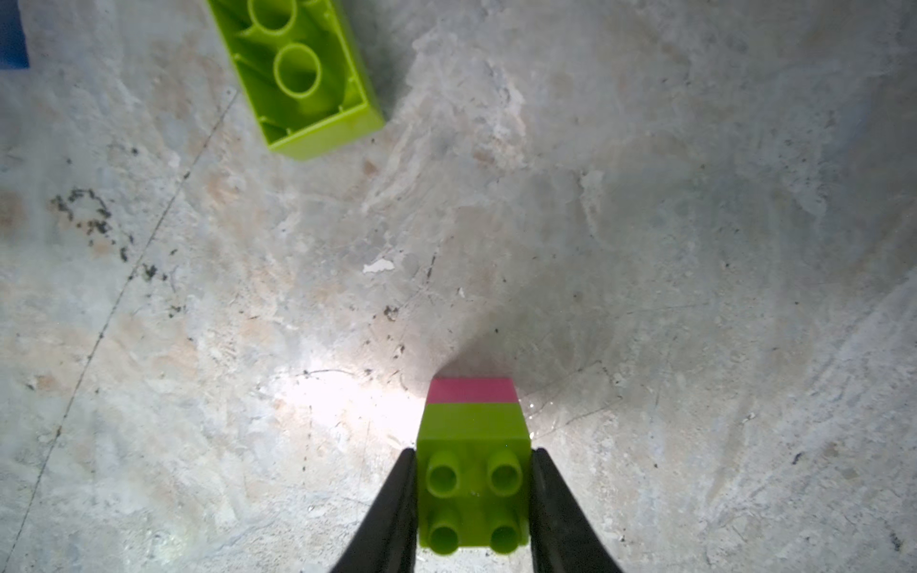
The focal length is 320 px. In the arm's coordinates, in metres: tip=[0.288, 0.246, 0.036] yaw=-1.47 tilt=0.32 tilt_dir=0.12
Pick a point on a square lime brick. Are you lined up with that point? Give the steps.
Square lime brick: at (473, 438)
Spot straight below the gripper: (468, 467)
Error right in the picture ≈ 0.001 m
Error up in the picture ≈ 0.013 m
Picture right, in the arm's axes = (cos(yaw), sin(yaw)) = (cos(-1.47), sin(-1.47)) = (0.101, -0.995)
Picture up, in the arm's axes = (-sin(yaw), cos(yaw)) = (0.995, 0.101)
Move = error right × picture right + error up × picture up = 0.001 × (0.101, -0.995) + 0.013 × (0.995, 0.101) = (0.013, 0.000) m
New position = tip + move = (0.288, 0.246) + (0.013, 0.000) = (0.301, 0.246) m
Distance to move = √(0.013² + 0.000²) = 0.013 m
Lined up (within 0.02 m)? 0.013 < 0.02, so yes
